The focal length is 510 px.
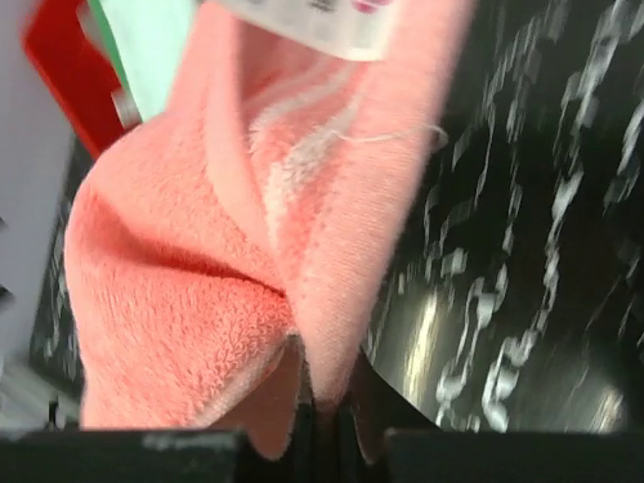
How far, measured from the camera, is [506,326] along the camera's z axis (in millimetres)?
394

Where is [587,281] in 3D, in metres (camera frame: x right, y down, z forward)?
(0.196, 0.029, 0.365)

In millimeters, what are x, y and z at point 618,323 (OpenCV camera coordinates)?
(212, 59, 351)

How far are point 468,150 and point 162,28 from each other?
360 millimetres

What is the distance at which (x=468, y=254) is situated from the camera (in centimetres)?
41.7

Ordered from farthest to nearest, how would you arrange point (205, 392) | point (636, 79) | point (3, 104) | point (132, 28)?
point (3, 104) → point (132, 28) → point (636, 79) → point (205, 392)

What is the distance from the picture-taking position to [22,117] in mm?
770

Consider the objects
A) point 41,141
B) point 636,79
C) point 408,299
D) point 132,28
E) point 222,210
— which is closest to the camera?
point 222,210

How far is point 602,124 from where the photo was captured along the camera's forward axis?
0.371m

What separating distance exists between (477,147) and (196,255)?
1.063 feet

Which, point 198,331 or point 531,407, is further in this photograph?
point 531,407

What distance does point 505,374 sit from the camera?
15.37 inches

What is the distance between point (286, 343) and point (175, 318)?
0.039 meters

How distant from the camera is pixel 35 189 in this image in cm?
80.1

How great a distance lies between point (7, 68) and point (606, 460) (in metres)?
0.894

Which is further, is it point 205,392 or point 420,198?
point 420,198

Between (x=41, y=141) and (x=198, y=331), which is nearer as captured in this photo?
(x=198, y=331)

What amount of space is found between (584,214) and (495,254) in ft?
0.234

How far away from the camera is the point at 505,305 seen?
0.396 metres

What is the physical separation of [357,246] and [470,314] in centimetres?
31.6

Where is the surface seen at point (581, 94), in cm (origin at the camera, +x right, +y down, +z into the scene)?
(19.6, -11.1, 38.2)

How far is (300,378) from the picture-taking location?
105 mm

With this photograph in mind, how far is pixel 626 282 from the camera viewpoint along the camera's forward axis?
35.1 centimetres
